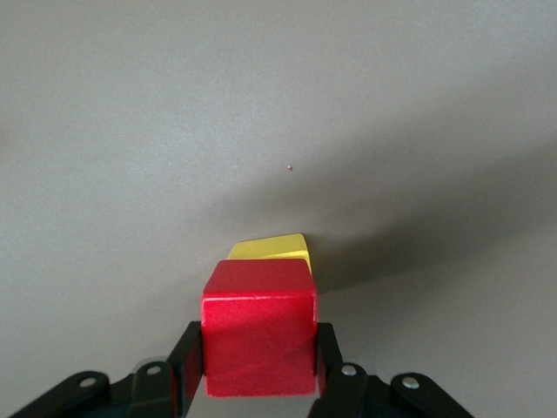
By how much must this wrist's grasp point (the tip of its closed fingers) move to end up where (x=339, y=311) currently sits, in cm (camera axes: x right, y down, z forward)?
(5.5, 1.2, 9.1)

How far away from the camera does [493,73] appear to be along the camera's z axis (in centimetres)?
23.2

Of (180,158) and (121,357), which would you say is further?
(121,357)

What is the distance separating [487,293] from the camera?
25.6 centimetres

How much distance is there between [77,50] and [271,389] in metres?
0.240

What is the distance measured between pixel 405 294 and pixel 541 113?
16.1 centimetres

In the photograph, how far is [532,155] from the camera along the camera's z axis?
0.790ft

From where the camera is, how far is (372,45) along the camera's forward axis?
227 millimetres

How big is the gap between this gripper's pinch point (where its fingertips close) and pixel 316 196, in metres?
0.113

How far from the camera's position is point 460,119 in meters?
0.236

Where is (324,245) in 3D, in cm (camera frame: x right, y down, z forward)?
(3.1, 2.4, 24.7)

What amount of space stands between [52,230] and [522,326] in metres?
0.362

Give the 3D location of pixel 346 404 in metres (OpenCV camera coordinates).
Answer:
(0.018, 0.053, 0.092)

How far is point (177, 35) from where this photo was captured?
22.3 cm

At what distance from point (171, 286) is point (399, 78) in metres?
0.220

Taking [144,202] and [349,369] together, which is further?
[144,202]

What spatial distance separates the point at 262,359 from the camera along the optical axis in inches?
5.61

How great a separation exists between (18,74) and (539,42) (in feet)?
1.159

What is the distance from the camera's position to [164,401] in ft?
0.302

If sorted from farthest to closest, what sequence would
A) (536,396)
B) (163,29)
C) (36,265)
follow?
1. (536,396)
2. (36,265)
3. (163,29)

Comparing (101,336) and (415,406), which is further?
(101,336)

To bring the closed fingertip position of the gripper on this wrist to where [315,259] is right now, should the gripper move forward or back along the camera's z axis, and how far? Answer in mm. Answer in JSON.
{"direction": "forward", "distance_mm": 85}

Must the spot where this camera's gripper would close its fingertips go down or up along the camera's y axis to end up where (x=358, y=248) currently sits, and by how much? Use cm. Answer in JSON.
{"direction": "up", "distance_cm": 3.6}

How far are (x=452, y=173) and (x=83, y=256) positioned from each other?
27.4 cm

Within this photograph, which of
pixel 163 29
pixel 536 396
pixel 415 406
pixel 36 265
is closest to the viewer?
pixel 415 406

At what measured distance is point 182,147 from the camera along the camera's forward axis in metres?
0.235

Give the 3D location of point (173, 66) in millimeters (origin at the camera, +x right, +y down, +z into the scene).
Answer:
(-73, -99, 226)
